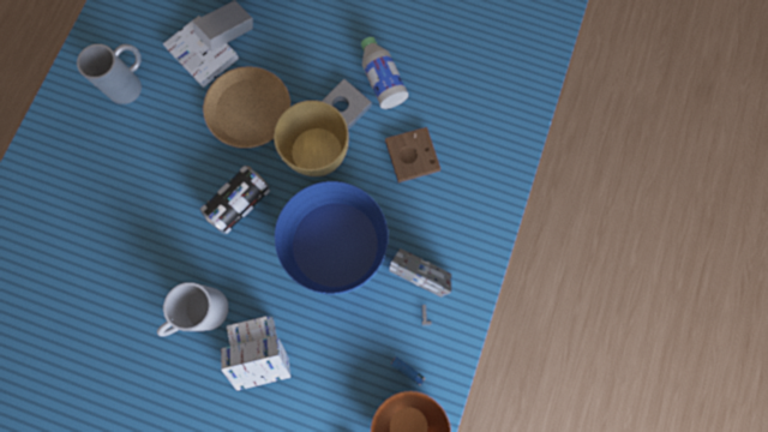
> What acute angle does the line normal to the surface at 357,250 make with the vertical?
0°
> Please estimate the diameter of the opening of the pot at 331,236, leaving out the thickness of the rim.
19.5 cm
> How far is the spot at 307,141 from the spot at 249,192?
16.5 cm
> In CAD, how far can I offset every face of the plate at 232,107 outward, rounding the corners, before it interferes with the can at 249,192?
4.2 cm
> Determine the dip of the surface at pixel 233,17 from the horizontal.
17°
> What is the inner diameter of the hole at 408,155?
3.7 cm
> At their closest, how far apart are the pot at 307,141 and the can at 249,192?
5.2 cm
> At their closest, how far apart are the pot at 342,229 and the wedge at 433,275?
1.5 cm
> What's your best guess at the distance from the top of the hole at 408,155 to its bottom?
0.8 cm
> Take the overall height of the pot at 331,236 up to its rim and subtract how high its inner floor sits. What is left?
8.6 cm
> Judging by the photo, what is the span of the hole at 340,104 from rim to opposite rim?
3.4 cm
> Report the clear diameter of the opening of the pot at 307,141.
12.8 cm
